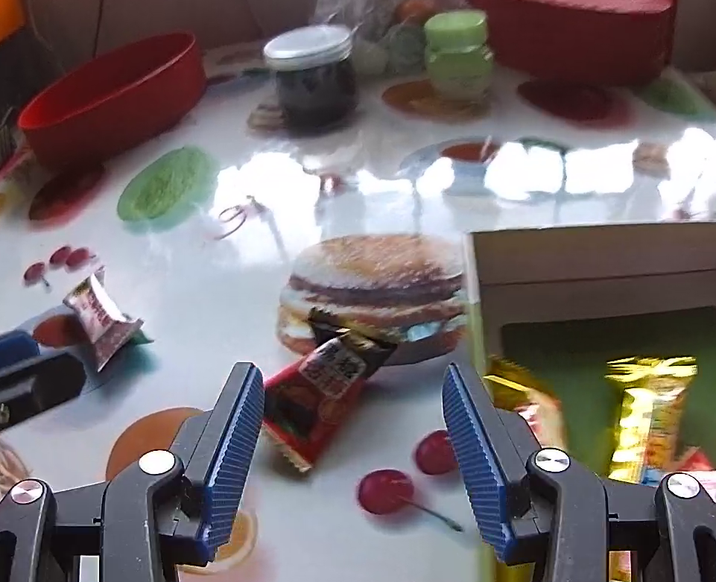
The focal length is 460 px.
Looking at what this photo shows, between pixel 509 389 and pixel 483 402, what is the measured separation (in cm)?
5.6

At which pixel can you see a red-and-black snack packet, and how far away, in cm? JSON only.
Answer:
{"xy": [325, 392], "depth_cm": 17.4}

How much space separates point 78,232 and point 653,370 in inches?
14.29

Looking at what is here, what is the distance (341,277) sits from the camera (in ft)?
0.761

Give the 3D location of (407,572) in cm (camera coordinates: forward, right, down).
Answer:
(13.9, 1.7, 9.9)

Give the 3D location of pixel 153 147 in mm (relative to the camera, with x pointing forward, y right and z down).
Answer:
(362, -181, -124)

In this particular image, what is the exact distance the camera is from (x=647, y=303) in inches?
7.34

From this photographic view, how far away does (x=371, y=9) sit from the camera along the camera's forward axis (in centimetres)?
35.6

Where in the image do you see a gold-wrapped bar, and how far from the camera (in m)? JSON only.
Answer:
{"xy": [650, 410], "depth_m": 0.136}

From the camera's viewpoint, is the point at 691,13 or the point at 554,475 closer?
the point at 554,475

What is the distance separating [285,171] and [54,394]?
214 mm

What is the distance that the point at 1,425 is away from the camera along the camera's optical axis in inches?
4.17

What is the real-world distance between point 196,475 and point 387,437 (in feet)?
0.352

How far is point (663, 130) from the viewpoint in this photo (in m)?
0.281

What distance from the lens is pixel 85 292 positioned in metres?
0.225

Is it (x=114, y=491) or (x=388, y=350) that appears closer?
(x=114, y=491)

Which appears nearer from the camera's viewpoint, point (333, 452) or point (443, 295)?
point (333, 452)

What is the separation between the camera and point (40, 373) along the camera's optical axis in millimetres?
126

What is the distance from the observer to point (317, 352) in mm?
177
